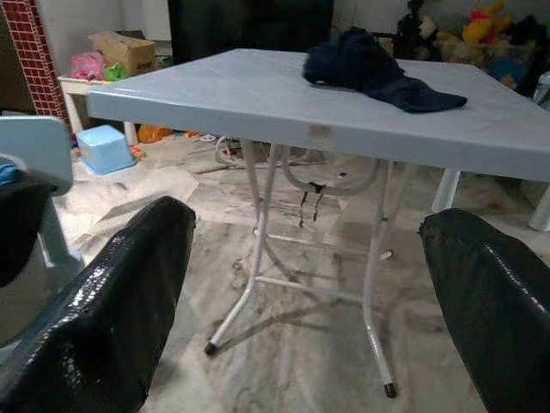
- the spot at (480, 307) camera depth: 7.6 centimetres
- farther from camera (the spot at (209, 367) vs the spot at (473, 104)): the spot at (209, 367)
- estimated 3D distance, the spot at (375, 117) to the spot at (488, 286): 46.9 centimetres
- the spot at (488, 286) z-depth: 7.2 centimetres
